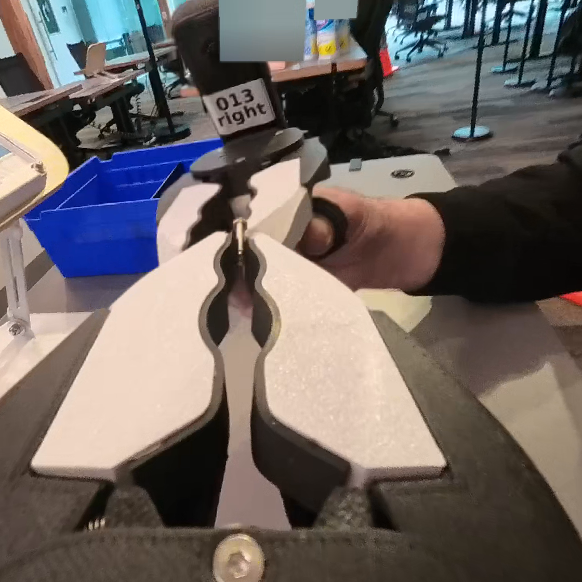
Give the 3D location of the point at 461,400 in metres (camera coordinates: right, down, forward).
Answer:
(0.029, 0.019, 0.079)

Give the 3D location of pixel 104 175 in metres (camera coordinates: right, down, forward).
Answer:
(-0.304, -0.188, 0.638)

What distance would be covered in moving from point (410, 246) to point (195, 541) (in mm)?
301

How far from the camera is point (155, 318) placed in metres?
0.089

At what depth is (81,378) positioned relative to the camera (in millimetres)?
74

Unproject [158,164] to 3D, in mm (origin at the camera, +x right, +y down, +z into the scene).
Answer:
(-210, -198, 625)

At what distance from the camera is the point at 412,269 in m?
0.338

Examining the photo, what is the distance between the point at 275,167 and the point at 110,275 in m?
0.380

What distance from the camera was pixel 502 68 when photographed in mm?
4243

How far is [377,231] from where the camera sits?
0.303m

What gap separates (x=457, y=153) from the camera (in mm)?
2725

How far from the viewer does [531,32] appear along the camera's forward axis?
430.3 cm

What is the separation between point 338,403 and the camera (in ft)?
0.247

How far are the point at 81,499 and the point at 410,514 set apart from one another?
4.6cm

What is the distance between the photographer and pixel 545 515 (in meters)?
0.063
